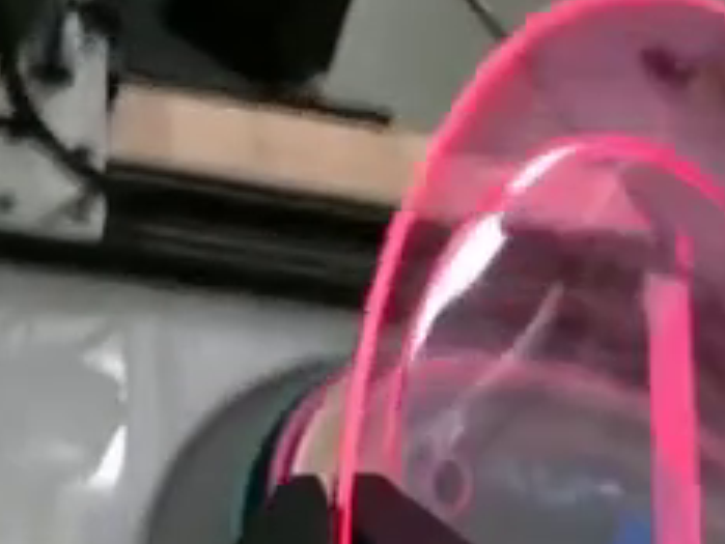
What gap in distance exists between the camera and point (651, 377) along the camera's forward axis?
0.496 feet

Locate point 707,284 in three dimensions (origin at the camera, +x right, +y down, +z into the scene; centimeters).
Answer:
(5.0, 0.2, 15.9)

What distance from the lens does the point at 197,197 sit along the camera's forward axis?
17.23 inches

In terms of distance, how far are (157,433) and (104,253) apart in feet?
0.297

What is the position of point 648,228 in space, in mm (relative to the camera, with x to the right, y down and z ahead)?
(41, -6, 154)

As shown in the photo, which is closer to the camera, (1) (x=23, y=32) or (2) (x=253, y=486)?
(2) (x=253, y=486)

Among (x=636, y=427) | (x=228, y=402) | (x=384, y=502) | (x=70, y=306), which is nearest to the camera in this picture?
(x=384, y=502)

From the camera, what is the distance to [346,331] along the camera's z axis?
412 mm

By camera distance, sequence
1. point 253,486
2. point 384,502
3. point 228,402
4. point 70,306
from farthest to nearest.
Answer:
1. point 70,306
2. point 228,402
3. point 253,486
4. point 384,502

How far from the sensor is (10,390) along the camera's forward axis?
327mm

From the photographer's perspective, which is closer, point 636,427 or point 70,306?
point 636,427

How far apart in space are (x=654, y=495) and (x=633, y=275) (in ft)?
0.104

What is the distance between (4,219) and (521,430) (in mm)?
286

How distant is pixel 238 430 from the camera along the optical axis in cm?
31.9

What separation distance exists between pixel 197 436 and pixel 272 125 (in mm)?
277

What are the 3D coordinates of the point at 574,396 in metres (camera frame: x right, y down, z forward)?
(0.029, 0.018, 0.145)

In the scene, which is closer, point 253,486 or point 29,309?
point 253,486

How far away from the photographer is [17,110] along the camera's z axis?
37.9cm

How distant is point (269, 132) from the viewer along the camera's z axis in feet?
1.796

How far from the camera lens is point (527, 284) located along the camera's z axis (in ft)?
0.468

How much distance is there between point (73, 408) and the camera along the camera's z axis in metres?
0.328

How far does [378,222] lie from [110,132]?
141 mm

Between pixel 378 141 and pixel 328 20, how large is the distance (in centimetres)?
203.9
